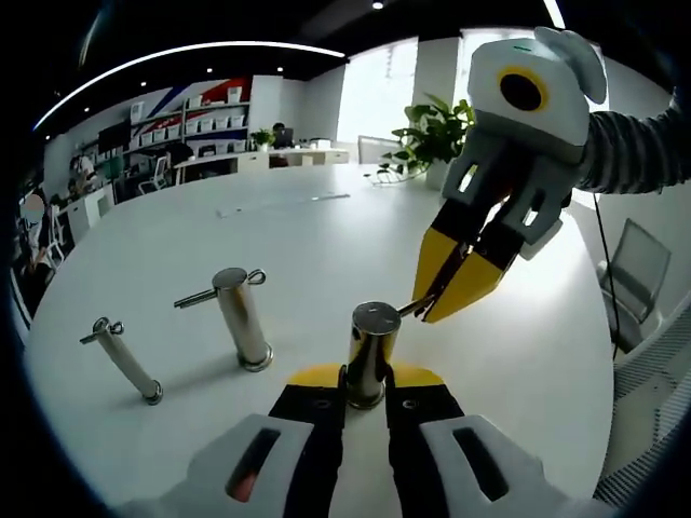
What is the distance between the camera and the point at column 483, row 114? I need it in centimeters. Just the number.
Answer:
10.3
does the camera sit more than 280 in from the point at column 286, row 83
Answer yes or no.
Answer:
no
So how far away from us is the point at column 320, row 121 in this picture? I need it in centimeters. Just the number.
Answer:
423.1
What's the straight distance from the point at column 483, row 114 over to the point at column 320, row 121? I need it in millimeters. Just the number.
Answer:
5207
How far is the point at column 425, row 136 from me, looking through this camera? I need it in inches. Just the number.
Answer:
25.9
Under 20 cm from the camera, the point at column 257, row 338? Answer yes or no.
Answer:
yes
